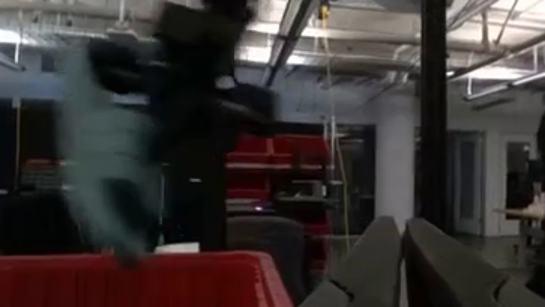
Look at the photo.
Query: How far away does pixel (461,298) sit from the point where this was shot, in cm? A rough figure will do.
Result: Its depth is about 7 centimeters.
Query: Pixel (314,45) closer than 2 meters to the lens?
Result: no
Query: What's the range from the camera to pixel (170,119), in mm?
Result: Looks like 484 millimeters.
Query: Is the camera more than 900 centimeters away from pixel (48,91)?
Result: no
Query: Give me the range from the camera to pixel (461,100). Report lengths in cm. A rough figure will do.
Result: 577 centimeters from the camera.
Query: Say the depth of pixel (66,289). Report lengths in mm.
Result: It's about 619 millimeters away.
